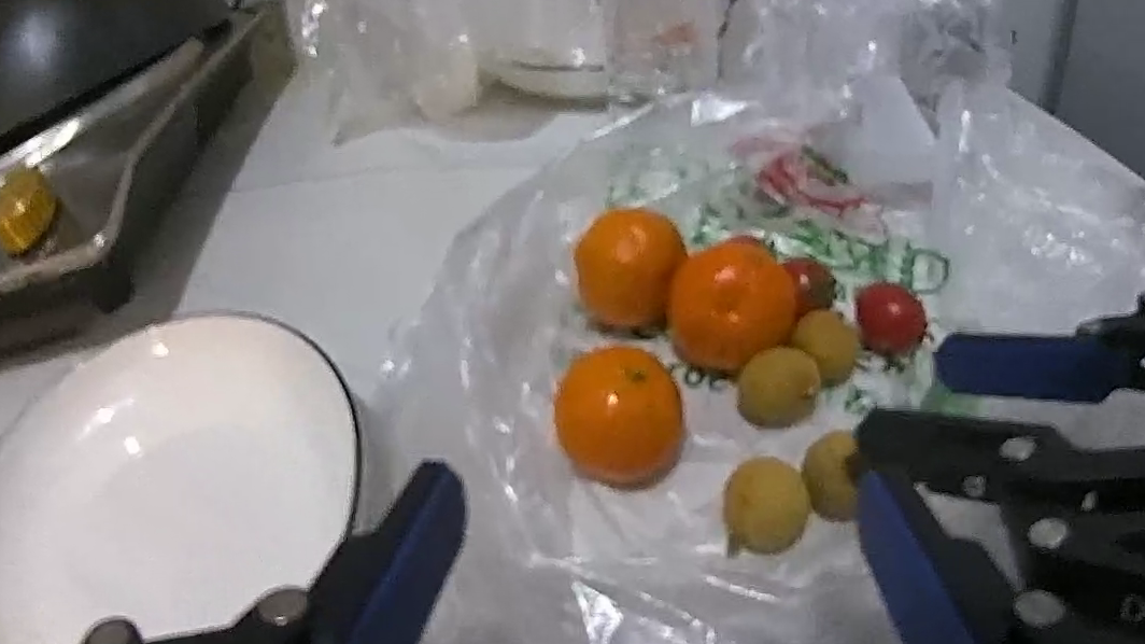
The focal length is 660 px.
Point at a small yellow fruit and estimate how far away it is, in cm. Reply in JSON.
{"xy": [766, 503], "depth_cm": 17.4}
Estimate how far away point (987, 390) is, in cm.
17.0
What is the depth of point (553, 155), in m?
0.380
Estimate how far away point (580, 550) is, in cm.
18.0
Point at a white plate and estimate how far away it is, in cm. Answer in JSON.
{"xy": [186, 474], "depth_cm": 18.6}
